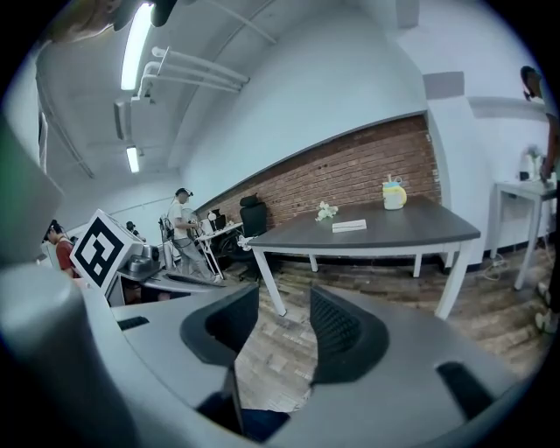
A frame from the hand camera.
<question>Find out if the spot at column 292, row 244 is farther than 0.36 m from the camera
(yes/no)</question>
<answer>yes</answer>
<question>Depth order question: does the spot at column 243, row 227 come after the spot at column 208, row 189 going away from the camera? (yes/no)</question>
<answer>no</answer>
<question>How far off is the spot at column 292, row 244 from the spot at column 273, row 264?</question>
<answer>1.48 m</answer>
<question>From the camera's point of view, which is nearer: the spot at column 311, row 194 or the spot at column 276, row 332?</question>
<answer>the spot at column 276, row 332</answer>
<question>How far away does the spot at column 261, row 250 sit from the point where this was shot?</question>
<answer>0.85 m</answer>
